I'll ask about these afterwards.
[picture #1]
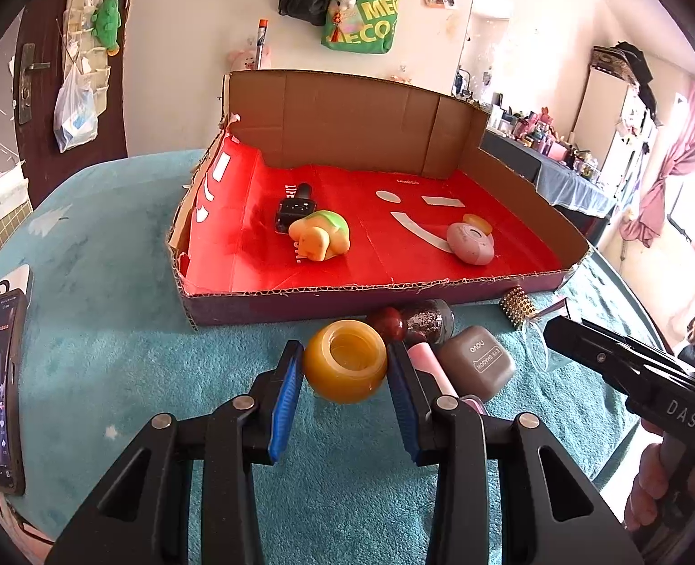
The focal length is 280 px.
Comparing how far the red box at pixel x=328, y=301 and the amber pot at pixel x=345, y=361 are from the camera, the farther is the red box.
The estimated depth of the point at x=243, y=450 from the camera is 60 mm.
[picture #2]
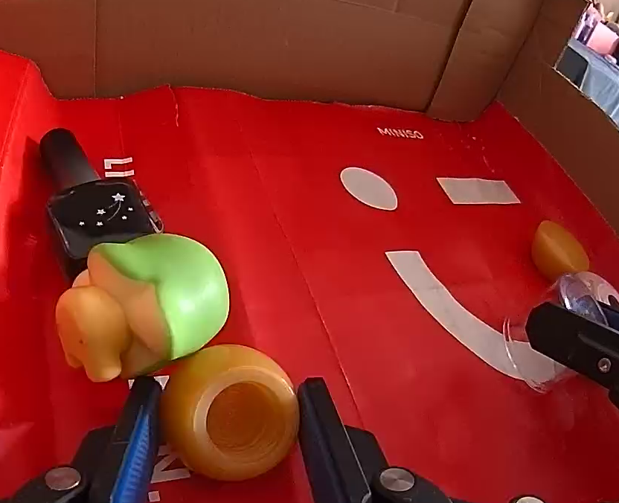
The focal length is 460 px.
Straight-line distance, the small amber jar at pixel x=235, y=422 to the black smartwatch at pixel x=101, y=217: 77 mm.
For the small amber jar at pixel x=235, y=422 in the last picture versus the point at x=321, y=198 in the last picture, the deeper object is the point at x=321, y=198 in the last picture.
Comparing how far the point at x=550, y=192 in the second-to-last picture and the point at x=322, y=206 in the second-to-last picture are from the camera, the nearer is the point at x=322, y=206 in the second-to-last picture.
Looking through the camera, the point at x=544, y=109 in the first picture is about 1360 mm away.
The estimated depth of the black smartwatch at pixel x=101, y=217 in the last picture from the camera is 134 mm.
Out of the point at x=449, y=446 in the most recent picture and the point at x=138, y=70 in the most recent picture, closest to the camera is the point at x=449, y=446 in the most recent picture.
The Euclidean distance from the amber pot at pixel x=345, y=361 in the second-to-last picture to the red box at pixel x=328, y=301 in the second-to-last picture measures 49 mm.
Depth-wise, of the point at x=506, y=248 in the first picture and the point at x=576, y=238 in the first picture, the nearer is the point at x=576, y=238 in the first picture.
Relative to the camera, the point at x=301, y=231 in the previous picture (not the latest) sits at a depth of 203 mm.
